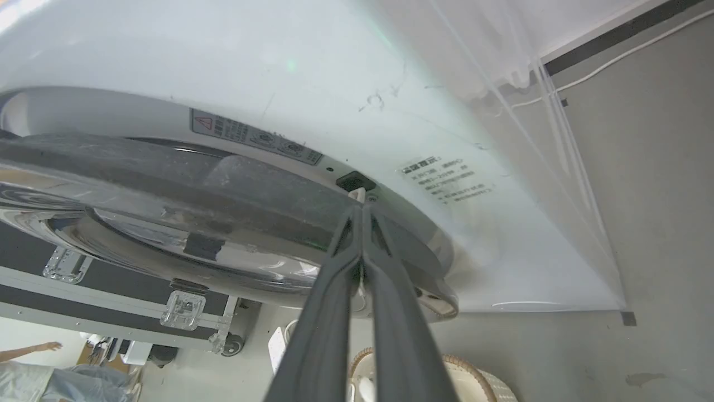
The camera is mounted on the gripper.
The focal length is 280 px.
Q1. is pixel [207, 377] nearer to camera compared to pixel [612, 386]
a: Yes
b: No
A1. b

Q2. is pixel [512, 362] nearer to camera compared to pixel [656, 294]
a: No
b: Yes
A2. a

Q3. is pixel [557, 17] nearer to camera compared to pixel [662, 230]
a: No
b: Yes
A3. a

